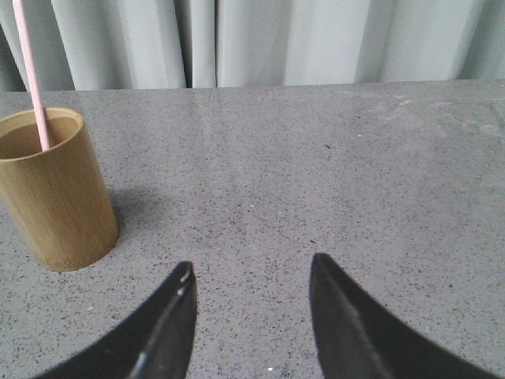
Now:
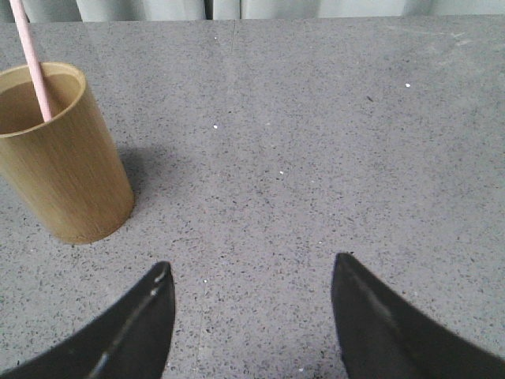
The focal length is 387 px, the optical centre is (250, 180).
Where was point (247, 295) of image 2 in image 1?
[221, 308]
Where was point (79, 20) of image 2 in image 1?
[72, 89]
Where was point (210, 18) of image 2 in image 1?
[189, 86]
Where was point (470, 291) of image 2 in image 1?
[418, 296]
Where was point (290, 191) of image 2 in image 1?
[260, 221]
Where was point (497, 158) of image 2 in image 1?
[437, 190]
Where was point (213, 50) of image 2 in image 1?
[192, 111]
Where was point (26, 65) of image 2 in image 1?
[32, 110]
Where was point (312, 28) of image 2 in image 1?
[278, 93]
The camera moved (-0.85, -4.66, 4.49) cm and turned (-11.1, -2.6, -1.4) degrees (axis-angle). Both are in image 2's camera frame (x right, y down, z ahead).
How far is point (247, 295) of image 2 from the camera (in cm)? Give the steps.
Match in image 1: (221, 308)
Lens distortion: small
With the camera's turn undone = (221, 308) rotated by (11.1, 2.6, 1.4) degrees = (237, 228)
Shift in y = 228 - 295 = -67 px
Pixels from centre = 228 - 180 = 48 px
Depth = (focal length · move down - pixels from centre · move ahead) / shift = (387 · (-4.66) - 48 · 4.49) / (-67) = (-1803.42 - 215.52) / (-67) = -2018.94 / (-67) = 30.1 cm
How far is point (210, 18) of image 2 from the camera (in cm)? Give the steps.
Match in image 1: (189, 86)
Lens distortion: small
With the camera's turn undone = (189, 86) rotated by (11.1, 2.6, 1.4) degrees = (207, 1)
Shift in y = 1 - 18 = -17 px
Pixels from centre = 1 - 180 = -179 px
Depth = (focal length · move down - pixels from centre · move ahead) / shift = (387 · (-4.66) - (-179) · 4.49) / (-17) = (-1803.42 - (-803.71)) / (-17) = -999.71 / (-17) = 58.8 cm
